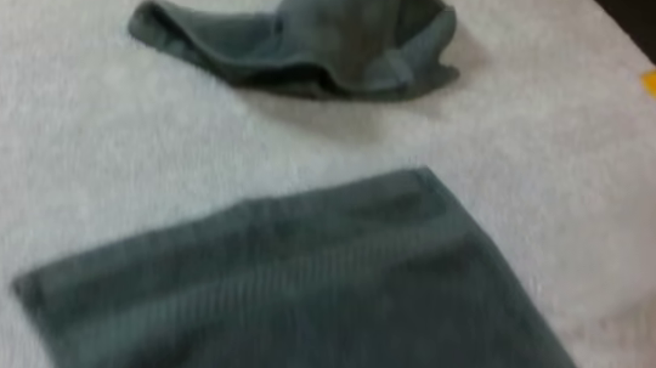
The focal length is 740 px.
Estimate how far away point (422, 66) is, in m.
0.443
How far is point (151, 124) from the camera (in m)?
0.369
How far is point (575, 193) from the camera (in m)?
0.443
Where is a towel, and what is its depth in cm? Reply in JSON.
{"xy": [352, 35], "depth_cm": 40.9}
